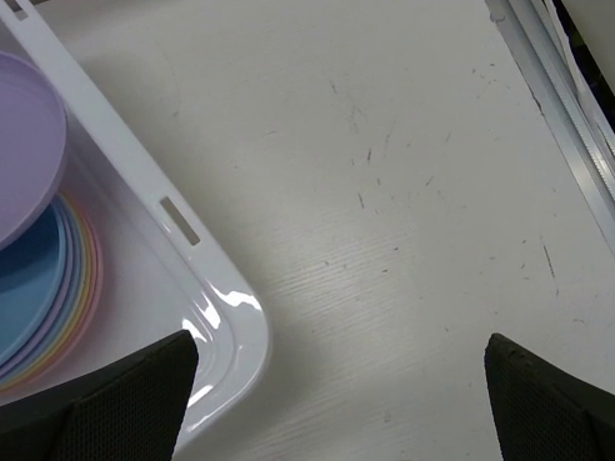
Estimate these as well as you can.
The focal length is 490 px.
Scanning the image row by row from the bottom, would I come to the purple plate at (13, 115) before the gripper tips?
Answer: No.
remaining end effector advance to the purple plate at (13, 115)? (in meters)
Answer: About 0.278 meters, forward only.
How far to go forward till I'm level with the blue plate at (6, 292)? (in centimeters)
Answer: Around 15.4 centimeters forward.
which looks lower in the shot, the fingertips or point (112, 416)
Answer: In the shot, point (112, 416) appears lower than the fingertips.
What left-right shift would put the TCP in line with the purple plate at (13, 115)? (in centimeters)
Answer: Around 27.9 centimeters left.
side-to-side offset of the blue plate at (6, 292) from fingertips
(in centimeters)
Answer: 27.0 centimeters left or so.
